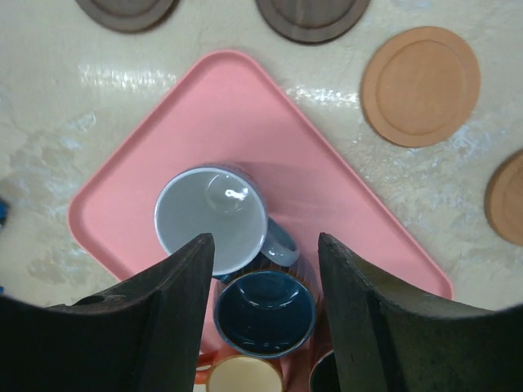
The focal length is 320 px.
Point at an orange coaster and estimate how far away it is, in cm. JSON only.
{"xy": [422, 79], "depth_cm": 24.7}
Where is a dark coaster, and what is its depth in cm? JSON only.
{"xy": [304, 20], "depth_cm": 24.0}
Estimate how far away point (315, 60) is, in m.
0.252
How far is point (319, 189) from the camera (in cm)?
27.6
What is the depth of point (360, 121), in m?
0.262
